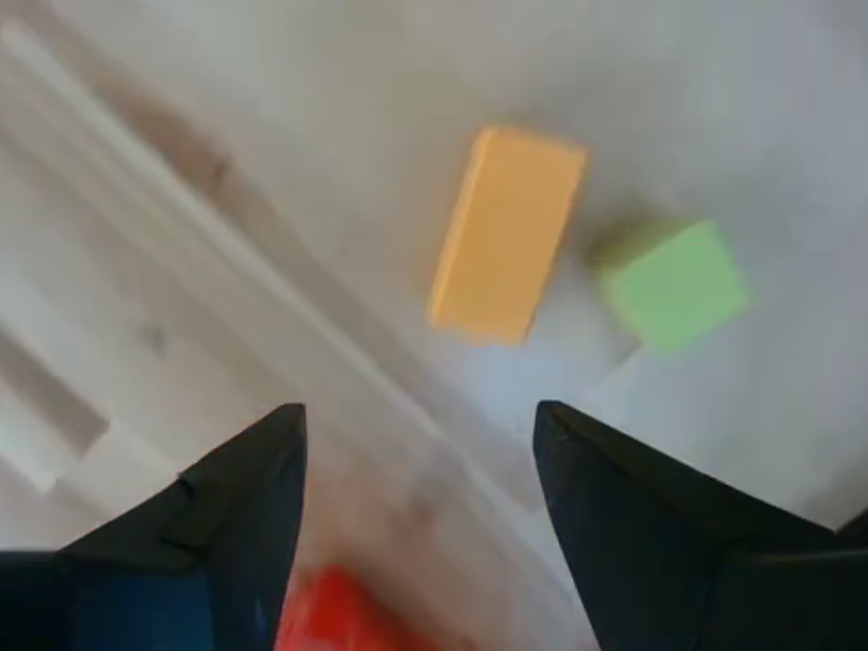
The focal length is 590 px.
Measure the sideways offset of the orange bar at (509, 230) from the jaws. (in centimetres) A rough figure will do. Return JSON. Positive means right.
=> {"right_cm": 3}
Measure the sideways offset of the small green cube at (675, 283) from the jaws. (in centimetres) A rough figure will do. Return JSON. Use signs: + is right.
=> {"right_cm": 8}
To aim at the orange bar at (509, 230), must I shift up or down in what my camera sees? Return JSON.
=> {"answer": "up"}
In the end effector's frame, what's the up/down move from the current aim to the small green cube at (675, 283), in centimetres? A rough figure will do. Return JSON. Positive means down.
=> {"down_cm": -1}
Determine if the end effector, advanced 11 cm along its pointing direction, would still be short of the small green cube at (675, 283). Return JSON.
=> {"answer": false}
